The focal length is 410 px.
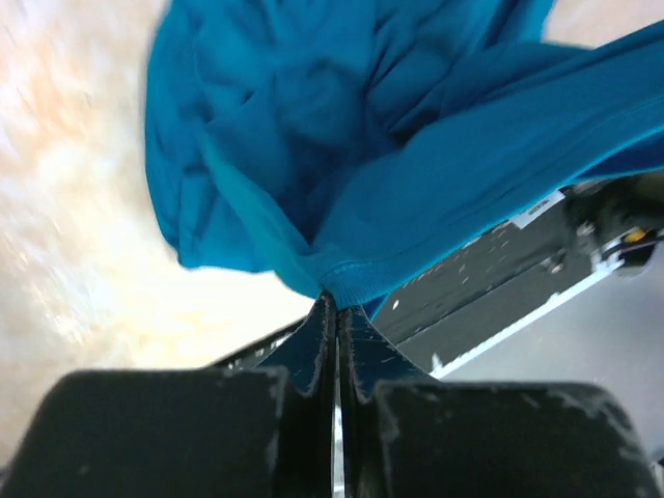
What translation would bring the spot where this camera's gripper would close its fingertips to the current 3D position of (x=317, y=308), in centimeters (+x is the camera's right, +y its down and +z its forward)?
(-0.7, -0.1, -2.3)

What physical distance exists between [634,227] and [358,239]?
1.475 ft

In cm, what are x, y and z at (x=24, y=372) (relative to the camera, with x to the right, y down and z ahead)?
(-22.2, 8.7, 28.4)

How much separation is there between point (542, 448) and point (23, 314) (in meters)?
0.34

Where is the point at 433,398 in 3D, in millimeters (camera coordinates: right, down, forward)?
(8, 12, 33)

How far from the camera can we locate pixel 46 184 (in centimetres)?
26.1

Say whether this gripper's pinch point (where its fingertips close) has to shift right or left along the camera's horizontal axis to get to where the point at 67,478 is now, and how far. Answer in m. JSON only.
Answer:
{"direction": "left", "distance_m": 0.021}

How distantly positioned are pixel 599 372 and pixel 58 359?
60.4cm

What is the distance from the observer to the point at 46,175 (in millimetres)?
260

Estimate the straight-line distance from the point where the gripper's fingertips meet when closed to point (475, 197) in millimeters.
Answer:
72

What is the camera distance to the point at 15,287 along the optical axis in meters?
0.27

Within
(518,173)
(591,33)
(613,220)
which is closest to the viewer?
(518,173)

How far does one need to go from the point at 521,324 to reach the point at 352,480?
0.44m

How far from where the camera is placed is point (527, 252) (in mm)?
432

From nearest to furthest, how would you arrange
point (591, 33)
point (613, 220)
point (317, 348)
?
1. point (317, 348)
2. point (591, 33)
3. point (613, 220)

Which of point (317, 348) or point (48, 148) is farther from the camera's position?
point (48, 148)

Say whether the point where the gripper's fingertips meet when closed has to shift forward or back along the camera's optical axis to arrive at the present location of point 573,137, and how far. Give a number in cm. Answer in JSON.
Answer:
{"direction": "forward", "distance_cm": 2.1}

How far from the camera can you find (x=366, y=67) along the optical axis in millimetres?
300

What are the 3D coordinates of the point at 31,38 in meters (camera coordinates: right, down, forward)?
(-0.184, -0.127, 0.241)

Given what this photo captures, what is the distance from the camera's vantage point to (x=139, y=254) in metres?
0.29

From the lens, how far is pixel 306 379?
7.4cm

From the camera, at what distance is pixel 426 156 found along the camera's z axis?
19.4 centimetres

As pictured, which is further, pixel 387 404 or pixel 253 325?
pixel 253 325

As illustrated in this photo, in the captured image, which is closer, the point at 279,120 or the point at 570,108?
the point at 570,108

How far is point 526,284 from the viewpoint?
1.446 feet

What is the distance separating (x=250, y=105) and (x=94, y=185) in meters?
0.12

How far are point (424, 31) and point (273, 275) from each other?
22.4 cm
